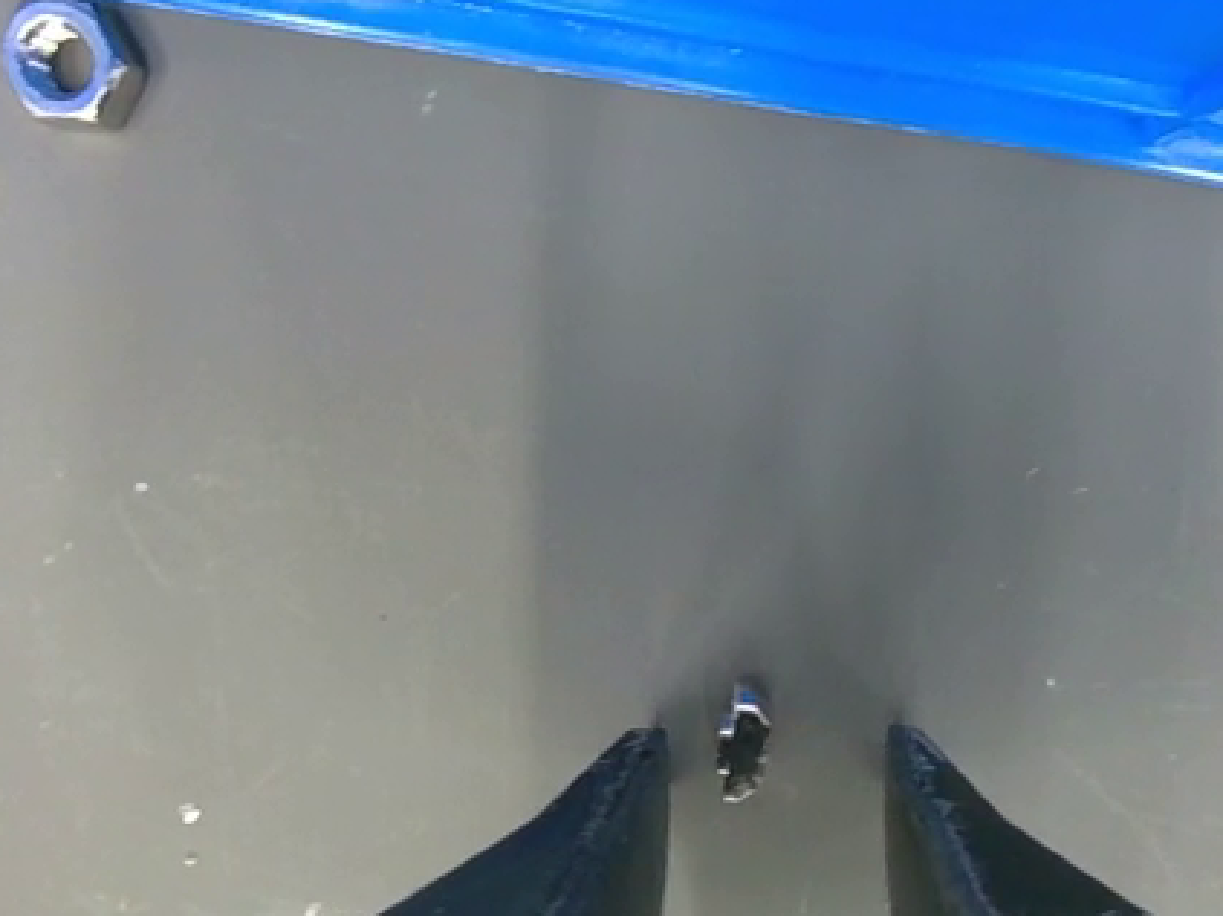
<question>I need the width of the nut at pixel (70, 53). Tell me briefly.</question>
<answer>Around 1.6 cm, I'd say.</answer>
<question>At what distance from the camera does the nut at pixel (70, 53) appear? Tell me briefly.</question>
<answer>Maybe 13.4 cm.</answer>
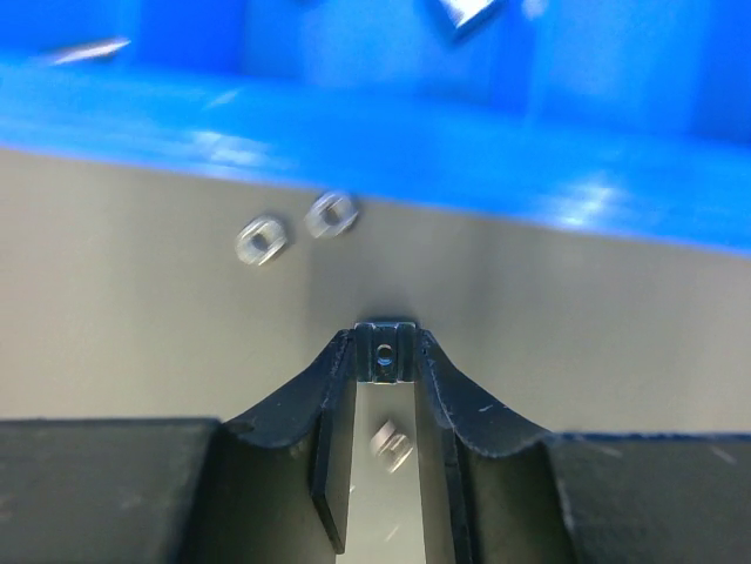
<question>I need the width of the small nut at pixel (262, 240). Tell me briefly.</question>
<answer>Around 1.4 cm, I'd say.</answer>
<question>At what distance from the camera does the small nut at pixel (262, 240) appear? Tell me briefly.</question>
<answer>Maybe 15.5 cm.</answer>
